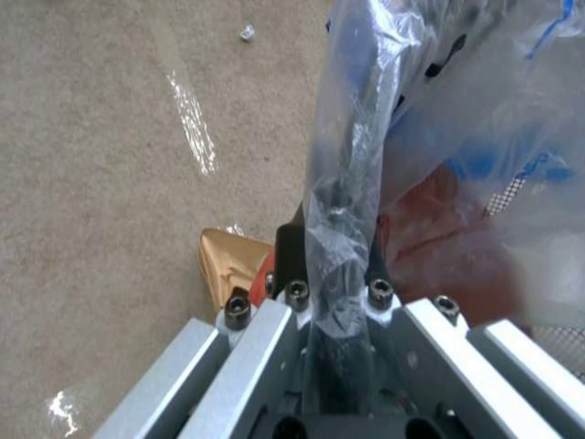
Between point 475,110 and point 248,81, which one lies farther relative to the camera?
point 248,81

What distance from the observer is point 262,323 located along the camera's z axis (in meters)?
0.082

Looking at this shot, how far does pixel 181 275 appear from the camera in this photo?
0.468 m

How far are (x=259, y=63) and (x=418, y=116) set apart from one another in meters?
0.593

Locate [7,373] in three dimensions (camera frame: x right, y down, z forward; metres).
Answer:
(-0.347, 0.140, 0.357)

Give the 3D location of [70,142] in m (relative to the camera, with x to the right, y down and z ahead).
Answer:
(-0.358, -0.092, 0.472)

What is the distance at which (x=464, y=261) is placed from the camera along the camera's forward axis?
0.196 meters

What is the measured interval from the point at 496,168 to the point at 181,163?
0.483 m

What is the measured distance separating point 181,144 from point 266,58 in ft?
0.904

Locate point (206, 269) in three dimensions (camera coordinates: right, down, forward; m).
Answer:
(-0.124, 0.054, 0.423)

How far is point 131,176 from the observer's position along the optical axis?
1.608 ft

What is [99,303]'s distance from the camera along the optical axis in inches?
16.33

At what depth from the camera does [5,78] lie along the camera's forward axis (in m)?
0.467

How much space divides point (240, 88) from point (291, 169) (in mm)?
174

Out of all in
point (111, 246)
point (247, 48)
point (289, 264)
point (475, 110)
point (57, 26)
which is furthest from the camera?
point (247, 48)

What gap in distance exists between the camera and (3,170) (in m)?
0.425

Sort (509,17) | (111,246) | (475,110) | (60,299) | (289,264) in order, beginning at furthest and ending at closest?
1. (111,246)
2. (60,299)
3. (475,110)
4. (509,17)
5. (289,264)

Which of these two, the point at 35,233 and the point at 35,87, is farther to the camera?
the point at 35,87

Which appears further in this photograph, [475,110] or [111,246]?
[111,246]

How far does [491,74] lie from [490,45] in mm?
12

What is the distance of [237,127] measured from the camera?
601 millimetres

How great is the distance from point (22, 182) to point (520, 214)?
1.937 ft

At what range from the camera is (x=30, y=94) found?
1.554 feet
